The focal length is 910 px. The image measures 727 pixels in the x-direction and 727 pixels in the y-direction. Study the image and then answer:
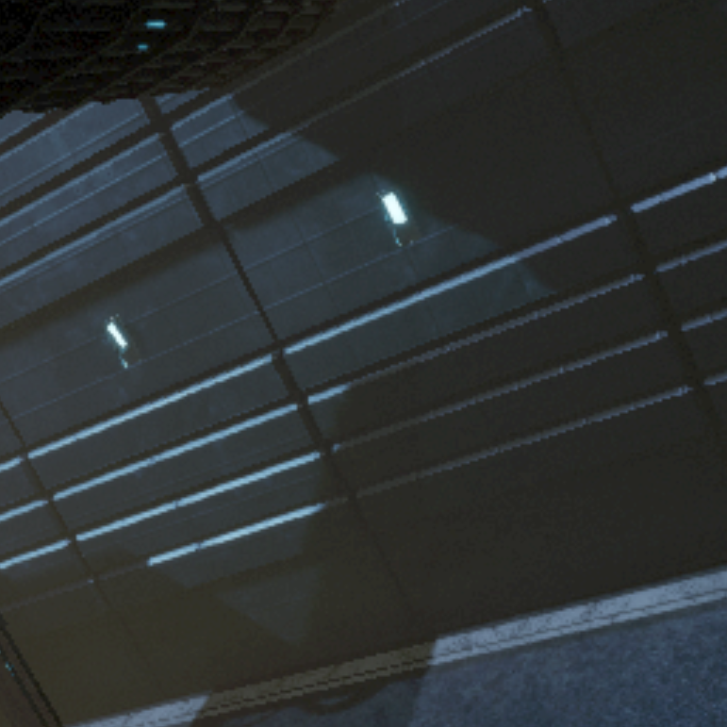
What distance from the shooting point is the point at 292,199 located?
1449 cm

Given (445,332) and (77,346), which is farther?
(77,346)

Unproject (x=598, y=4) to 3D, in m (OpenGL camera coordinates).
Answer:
(3.17, 4.87, -12.15)

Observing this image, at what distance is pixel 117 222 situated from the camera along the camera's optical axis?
15294 millimetres

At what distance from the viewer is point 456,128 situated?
44.0 feet

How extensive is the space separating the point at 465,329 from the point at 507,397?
128 cm

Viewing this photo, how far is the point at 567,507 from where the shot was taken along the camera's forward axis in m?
15.0

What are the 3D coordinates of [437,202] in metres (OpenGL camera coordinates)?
(1.13, 2.50, -13.88)

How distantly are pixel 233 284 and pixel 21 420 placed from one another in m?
5.55

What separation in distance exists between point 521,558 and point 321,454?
3849mm

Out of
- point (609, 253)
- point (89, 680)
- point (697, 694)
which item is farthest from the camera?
point (89, 680)

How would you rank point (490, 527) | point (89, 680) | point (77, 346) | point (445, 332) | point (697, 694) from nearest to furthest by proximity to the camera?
1. point (697, 694)
2. point (445, 332)
3. point (490, 527)
4. point (77, 346)
5. point (89, 680)

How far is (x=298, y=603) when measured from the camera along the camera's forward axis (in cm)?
1720

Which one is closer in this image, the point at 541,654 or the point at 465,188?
the point at 465,188

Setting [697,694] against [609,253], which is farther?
[609,253]

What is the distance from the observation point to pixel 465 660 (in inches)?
608

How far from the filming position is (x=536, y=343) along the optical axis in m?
14.0

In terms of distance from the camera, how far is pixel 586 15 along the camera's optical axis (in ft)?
40.1

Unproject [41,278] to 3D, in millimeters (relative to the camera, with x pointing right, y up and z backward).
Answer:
(-5784, 1538, -16056)

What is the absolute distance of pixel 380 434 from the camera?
15291 millimetres

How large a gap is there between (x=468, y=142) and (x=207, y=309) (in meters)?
5.32

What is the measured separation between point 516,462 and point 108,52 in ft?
30.4

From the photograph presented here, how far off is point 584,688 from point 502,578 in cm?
274
